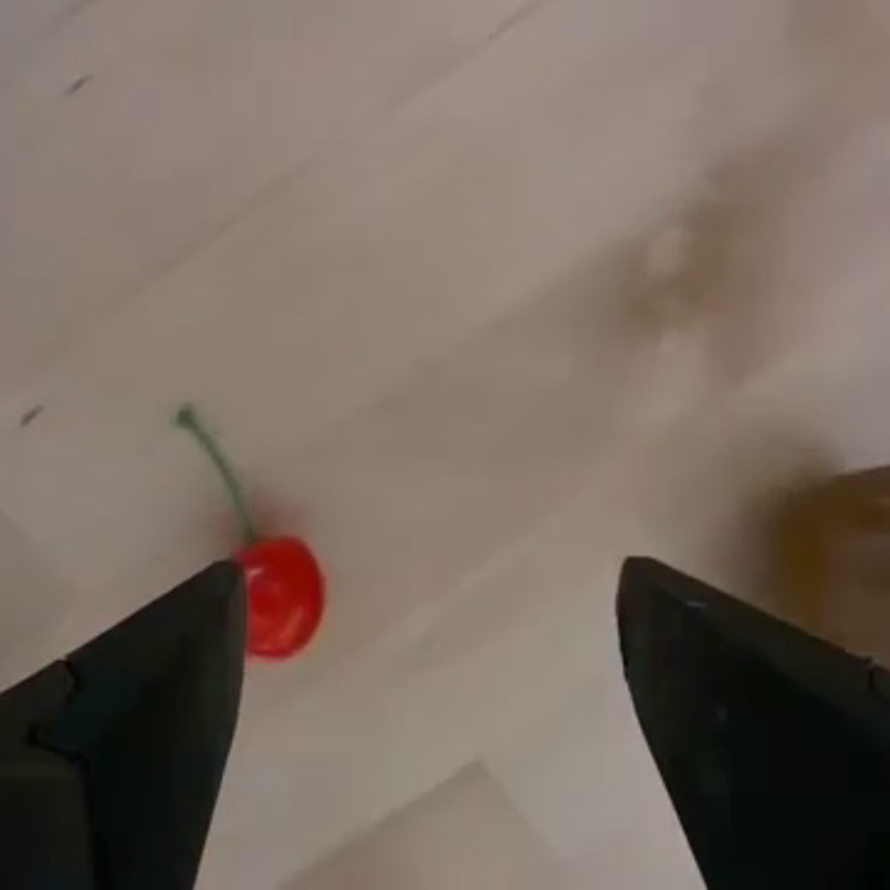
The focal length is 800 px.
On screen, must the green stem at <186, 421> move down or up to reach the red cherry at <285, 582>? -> Down.
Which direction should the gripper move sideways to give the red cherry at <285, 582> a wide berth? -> Right.
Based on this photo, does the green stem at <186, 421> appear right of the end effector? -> No.
